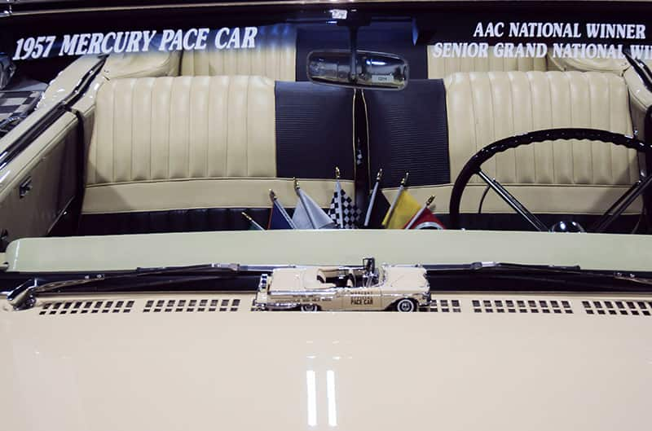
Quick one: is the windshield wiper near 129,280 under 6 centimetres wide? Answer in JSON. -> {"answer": true}
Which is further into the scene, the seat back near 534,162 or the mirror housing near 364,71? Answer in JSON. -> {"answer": "seat back"}
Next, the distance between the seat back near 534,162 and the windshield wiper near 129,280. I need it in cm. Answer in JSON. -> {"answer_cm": 112.6}
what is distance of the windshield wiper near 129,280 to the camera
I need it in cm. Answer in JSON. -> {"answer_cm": 199.7}
